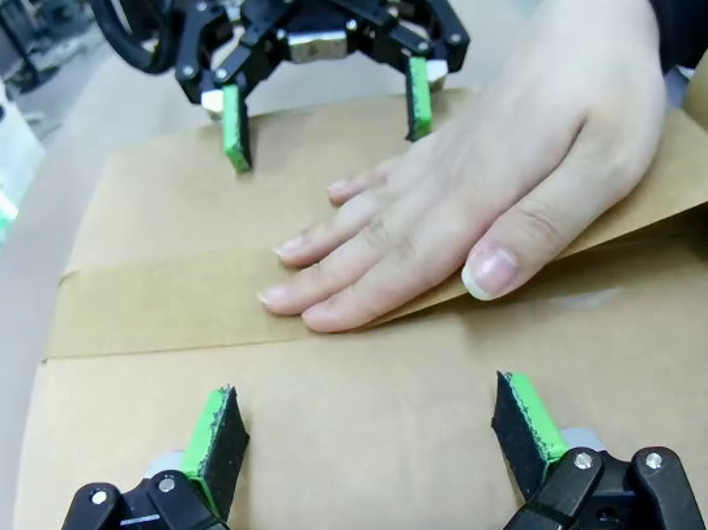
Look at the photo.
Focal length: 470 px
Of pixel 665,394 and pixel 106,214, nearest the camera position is pixel 665,394.
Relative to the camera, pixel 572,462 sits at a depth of 9 centimeters.
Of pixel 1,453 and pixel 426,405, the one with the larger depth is pixel 1,453.
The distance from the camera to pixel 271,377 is 15 centimeters.
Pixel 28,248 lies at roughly 38 centimeters from the camera.
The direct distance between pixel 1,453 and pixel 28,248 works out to 20 centimeters.
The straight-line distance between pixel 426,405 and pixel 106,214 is 19 centimeters.
